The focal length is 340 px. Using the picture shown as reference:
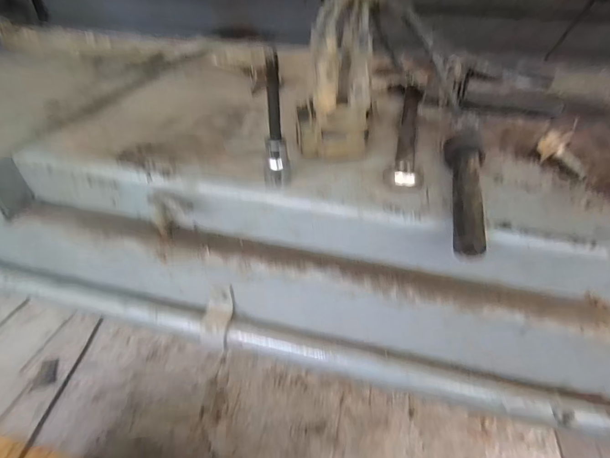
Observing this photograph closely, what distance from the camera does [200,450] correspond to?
137.4 centimetres

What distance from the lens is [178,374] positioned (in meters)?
1.566

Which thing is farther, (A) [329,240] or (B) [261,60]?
(B) [261,60]

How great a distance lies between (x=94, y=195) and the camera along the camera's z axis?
320 millimetres

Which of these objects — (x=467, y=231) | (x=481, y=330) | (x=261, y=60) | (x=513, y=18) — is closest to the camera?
(x=467, y=231)

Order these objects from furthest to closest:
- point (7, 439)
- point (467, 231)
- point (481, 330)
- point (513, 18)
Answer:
1. point (7, 439)
2. point (513, 18)
3. point (481, 330)
4. point (467, 231)

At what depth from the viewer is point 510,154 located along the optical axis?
1.083 ft

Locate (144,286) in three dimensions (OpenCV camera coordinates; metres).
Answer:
(-0.164, 0.058, 0.348)

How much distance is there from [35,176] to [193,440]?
1.428 m

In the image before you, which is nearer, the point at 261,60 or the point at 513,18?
the point at 261,60

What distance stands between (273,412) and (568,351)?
4.725 feet

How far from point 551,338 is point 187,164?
12.95 inches

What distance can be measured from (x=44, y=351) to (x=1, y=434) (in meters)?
0.348

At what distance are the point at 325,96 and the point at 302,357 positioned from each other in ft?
0.759

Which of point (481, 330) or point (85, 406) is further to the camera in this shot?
point (85, 406)

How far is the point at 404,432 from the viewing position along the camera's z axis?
1.425 meters

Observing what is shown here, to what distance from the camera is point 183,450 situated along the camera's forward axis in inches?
54.20

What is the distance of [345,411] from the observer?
148.0 cm

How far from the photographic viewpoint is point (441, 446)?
4.549 feet

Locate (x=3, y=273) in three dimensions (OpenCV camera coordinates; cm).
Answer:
(-32.7, 4.8, 37.0)

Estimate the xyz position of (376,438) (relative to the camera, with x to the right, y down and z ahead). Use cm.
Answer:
(29.7, 86.6, 141.2)

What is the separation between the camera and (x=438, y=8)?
1.320 m

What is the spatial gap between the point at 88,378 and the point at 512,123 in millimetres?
1857
